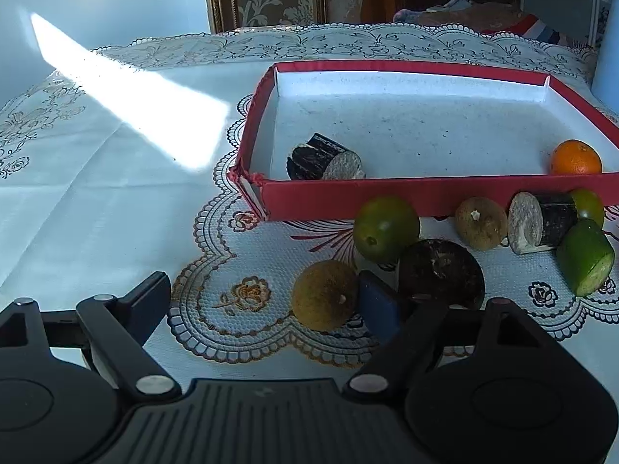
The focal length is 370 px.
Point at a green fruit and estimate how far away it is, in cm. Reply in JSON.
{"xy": [387, 225], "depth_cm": 15.8}
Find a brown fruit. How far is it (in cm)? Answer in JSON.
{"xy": [325, 293], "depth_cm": 13.7}
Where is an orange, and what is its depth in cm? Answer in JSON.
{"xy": [573, 157], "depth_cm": 17.5}
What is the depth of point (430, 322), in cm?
8.2
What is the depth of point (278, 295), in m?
0.16
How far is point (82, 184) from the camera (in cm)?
24.9
